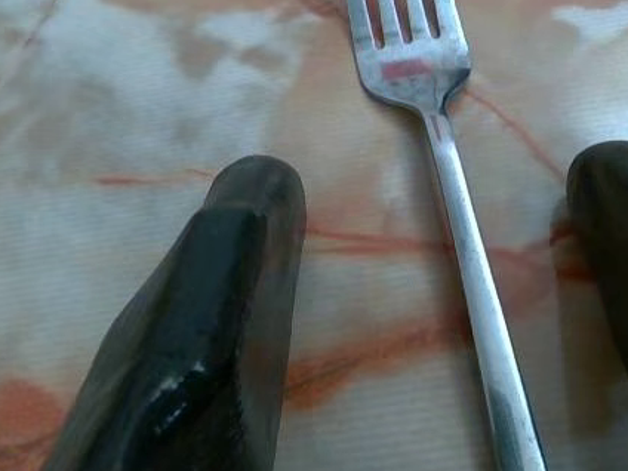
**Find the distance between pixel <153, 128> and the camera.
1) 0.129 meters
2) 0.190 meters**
1) 0.129 meters

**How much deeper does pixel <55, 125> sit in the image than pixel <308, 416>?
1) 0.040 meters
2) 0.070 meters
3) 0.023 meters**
1) 0.040 meters

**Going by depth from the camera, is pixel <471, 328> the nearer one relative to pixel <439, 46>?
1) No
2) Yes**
2) Yes

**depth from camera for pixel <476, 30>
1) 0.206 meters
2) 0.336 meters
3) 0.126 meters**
3) 0.126 meters

